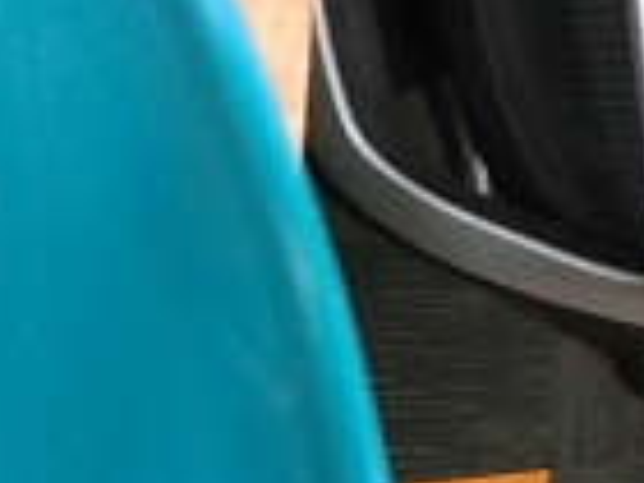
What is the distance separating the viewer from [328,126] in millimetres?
890

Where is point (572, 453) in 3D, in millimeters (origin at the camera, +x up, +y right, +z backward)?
(-259, 306, -1715)

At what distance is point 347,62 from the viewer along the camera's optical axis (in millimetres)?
911

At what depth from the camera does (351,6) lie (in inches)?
35.69

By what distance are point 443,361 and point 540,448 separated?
8.31 inches

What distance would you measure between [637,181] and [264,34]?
1.759ft

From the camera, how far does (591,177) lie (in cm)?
91.5

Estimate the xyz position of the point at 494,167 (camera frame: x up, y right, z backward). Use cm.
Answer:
(4.7, 11.1, -91.2)

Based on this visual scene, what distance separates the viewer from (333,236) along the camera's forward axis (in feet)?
4.692

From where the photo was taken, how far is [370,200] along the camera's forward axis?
90.5 centimetres

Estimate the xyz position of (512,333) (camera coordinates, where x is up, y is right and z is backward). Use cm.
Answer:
(-10.6, 22.0, -162.0)

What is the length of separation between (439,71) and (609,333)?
205 millimetres

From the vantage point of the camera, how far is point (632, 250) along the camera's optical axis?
87.1 centimetres

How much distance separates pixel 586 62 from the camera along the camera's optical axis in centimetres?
91.1

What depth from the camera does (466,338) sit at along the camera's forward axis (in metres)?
1.569
